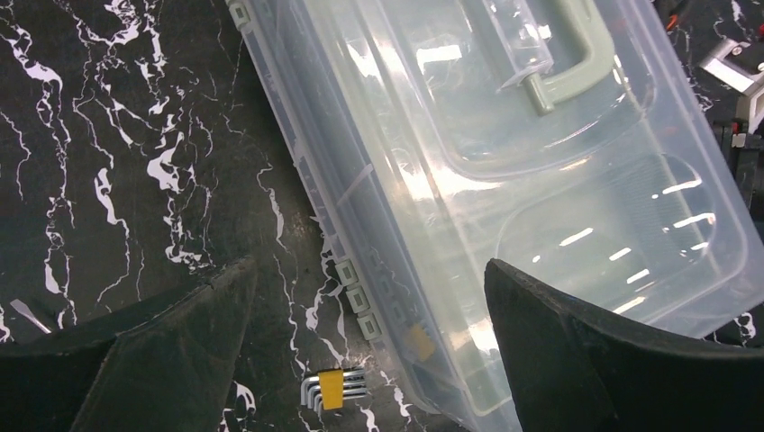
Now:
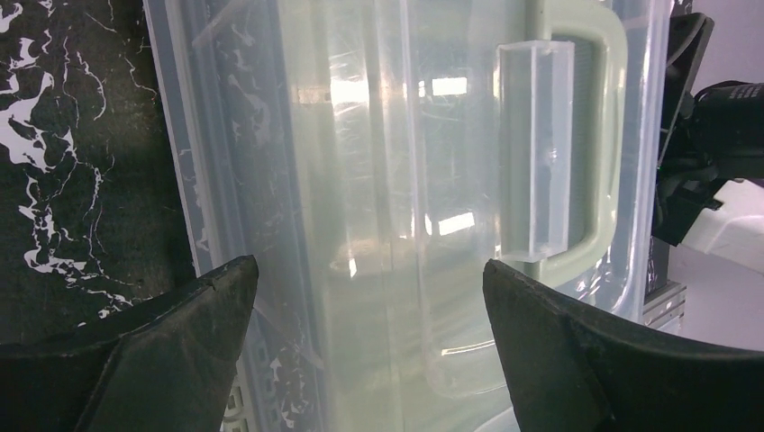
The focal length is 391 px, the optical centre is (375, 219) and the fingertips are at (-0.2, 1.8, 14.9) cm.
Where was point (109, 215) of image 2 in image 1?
[215, 220]
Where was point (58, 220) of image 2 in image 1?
[184, 225]
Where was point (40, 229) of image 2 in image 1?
[175, 232]
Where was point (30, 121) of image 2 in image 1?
[170, 162]
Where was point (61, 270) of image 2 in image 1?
[186, 260]
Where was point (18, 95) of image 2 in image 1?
[165, 147]
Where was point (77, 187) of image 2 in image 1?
[195, 202]
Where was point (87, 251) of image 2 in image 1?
[202, 247]
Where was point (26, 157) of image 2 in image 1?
[168, 184]
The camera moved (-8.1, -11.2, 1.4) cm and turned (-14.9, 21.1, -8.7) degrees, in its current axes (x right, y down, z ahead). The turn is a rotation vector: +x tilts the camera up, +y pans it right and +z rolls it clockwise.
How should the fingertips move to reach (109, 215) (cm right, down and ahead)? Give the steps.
In image 1: (215, 220)
Lens distortion: small
Corrected for the turn = (215, 220) rotated by (14.9, -21.1, 8.7) degrees = (2, 54)
Shift in y = 54 - 215 = -161 px
Pixels from centre = 54 - 219 = -165 px
Depth = (focal length * move down - pixels from centre * move ahead) / shift = (391 * (-11.2) - (-165) * 1.4) / (-161) = (-4379.2 - (-231)) / (-161) = -4148.2 / (-161) = 25.8 cm
Right of the camera ~ -17.8 cm
Down from the camera ~ -0.3 cm
From the fingertips = (right, down, depth) - fingertips = (-17.8, -0.3, 25.8) - (-0.2, 1.8, 14.9) = (-17.6, -2.1, 10.9) cm
Between the fingers? no
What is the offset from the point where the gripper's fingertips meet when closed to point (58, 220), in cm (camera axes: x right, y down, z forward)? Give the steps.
In image 1: (184, 225)
Lens distortion: small
Corrected for the turn = (184, 225) rotated by (14.9, -21.1, 8.7) degrees = (-53, 50)
Shift in y = 50 - 220 = -170 px
Pixels from centre = 50 - 219 = -169 px
Depth = (focal length * move down - pixels from centre * move ahead) / shift = (391 * (-11.2) - (-169) * 1.4) / (-170) = (-4379.2 - (-236.6)) / (-170) = -4142.6 / (-170) = 24.4 cm
Right of the camera ~ -20.1 cm
Down from the camera ~ 0.1 cm
From the fingertips = (right, down, depth) - fingertips = (-20.1, 0.1, 24.4) - (-0.2, 1.8, 14.9) = (-19.9, -1.7, 9.5) cm
Between the fingers? no
